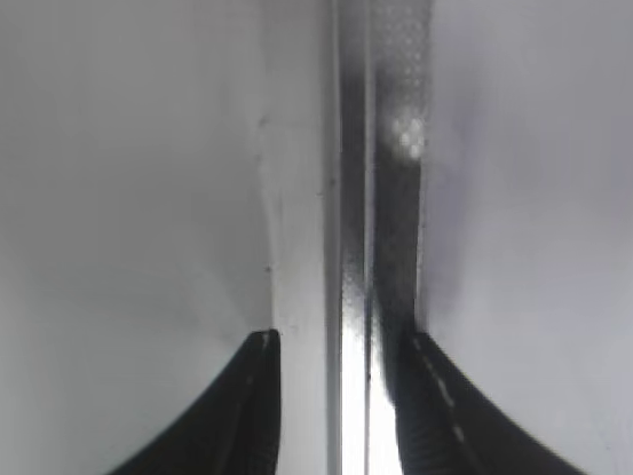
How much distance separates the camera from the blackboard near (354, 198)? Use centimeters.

11.5 centimeters.

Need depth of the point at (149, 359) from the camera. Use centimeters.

13.1 centimeters.

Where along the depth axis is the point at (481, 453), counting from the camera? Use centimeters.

7.4 centimeters.

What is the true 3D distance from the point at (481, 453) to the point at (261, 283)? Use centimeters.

6.2 centimeters.

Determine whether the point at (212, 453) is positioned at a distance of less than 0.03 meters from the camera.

No.

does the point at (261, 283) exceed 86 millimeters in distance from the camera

Yes.

